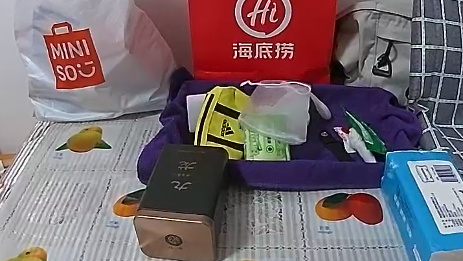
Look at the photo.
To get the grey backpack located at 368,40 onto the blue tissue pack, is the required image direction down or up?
Down.
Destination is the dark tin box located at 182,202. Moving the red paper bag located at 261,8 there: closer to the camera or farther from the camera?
Closer.
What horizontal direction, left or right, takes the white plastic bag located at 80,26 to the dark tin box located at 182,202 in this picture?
Right.
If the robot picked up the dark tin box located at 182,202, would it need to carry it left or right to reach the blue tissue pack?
Right.
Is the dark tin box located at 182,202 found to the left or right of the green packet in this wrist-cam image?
Left.
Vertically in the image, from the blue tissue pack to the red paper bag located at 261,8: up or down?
Up.
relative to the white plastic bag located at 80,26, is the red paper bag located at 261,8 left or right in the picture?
Right.
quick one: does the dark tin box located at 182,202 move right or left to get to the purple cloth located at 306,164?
Right.
